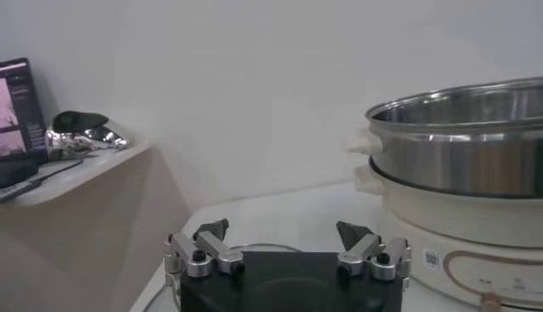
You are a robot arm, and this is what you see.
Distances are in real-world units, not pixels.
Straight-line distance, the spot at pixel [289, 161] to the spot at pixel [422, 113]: 0.357 meters.
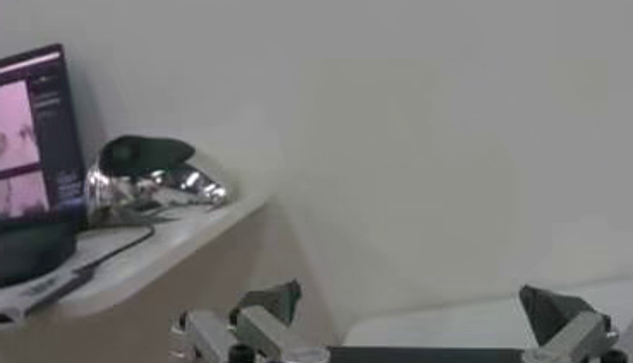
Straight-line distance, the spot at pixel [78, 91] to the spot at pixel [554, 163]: 0.665 meters.
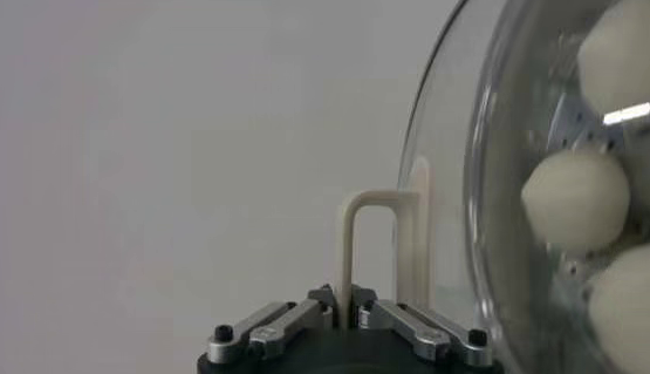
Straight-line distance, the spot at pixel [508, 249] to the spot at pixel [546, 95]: 0.123 meters.
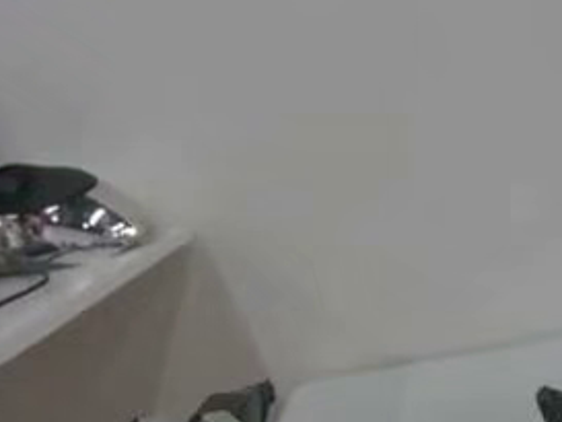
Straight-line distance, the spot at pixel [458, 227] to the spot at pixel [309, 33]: 0.256 meters.
